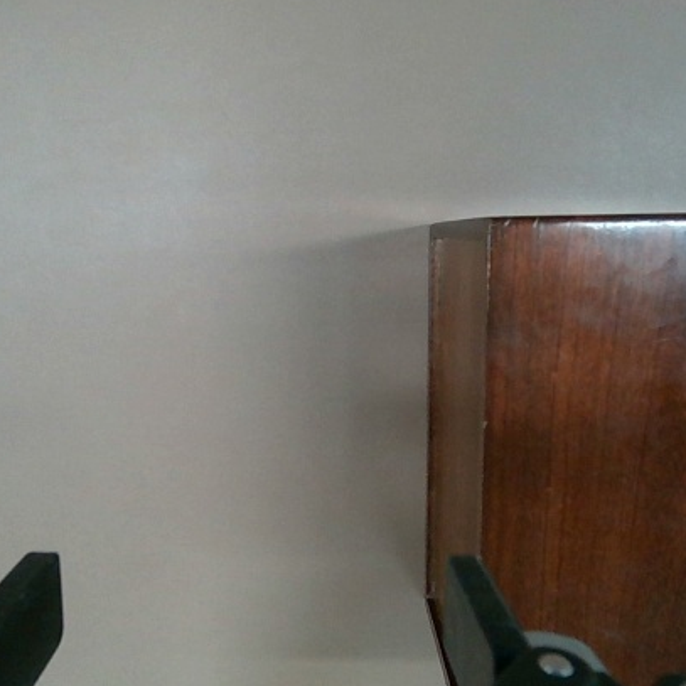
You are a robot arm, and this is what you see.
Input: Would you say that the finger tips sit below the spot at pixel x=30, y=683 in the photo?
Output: no
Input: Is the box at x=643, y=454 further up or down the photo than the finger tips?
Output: up
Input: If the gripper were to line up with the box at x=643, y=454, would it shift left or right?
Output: right
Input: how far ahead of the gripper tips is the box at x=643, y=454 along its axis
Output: ~19.7 centimeters
